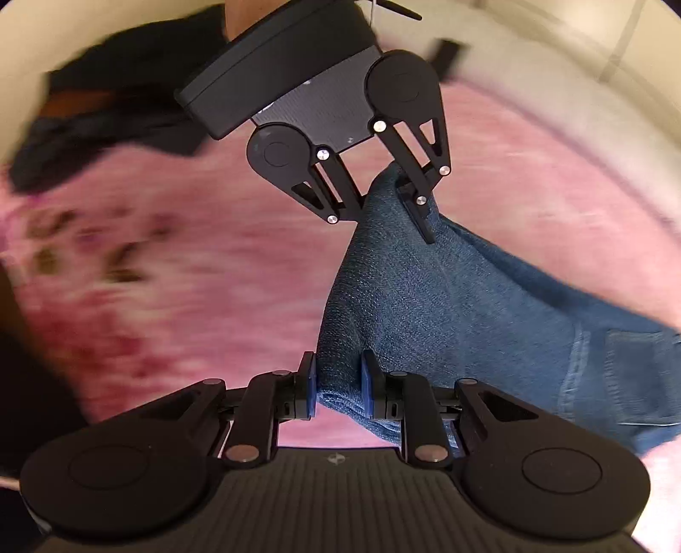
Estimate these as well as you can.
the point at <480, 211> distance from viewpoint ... 15.4 inches
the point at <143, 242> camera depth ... 12.3 inches
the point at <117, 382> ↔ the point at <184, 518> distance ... 11.2 inches
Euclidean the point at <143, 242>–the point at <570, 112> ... 33.5 inches
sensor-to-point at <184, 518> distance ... 1.5 inches
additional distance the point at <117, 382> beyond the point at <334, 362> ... 4.4 inches
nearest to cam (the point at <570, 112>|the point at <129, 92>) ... the point at <129, 92>
